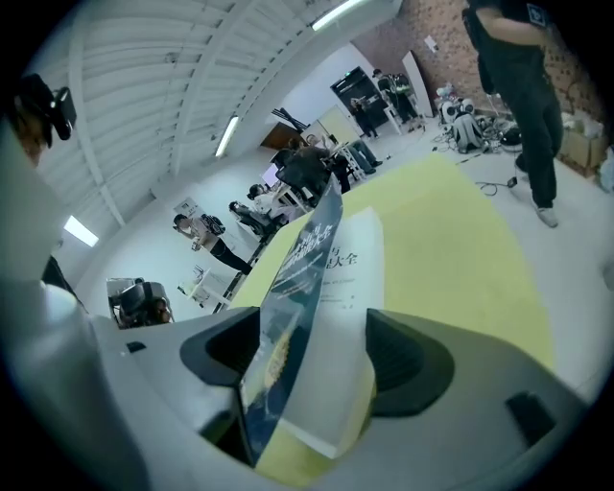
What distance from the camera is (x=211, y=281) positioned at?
108.13 inches

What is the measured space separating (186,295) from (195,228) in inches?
56.42

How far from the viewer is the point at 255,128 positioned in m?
3.434

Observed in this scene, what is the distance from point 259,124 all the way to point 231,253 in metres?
3.682

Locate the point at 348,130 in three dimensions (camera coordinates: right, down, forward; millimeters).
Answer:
(1376, -3759, 4138)

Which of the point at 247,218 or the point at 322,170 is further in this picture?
the point at 247,218

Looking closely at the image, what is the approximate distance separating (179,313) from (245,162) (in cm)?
446.5

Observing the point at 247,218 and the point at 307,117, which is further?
the point at 307,117

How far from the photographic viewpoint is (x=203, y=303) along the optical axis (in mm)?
2514

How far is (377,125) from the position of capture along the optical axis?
5.701 m

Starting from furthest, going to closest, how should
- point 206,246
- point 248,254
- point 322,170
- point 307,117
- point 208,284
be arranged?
point 307,117 > point 248,254 > point 208,284 > point 206,246 > point 322,170

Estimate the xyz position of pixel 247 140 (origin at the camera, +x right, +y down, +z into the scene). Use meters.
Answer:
(-1.891, -3.122, 3.760)

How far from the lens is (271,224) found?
260.7cm

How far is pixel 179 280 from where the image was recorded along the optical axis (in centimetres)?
229.2

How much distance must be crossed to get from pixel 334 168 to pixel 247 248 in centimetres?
280.0

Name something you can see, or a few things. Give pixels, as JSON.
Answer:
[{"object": "book", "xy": [326, 278]}]

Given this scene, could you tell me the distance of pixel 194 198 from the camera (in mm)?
2792

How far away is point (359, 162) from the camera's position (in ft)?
7.000
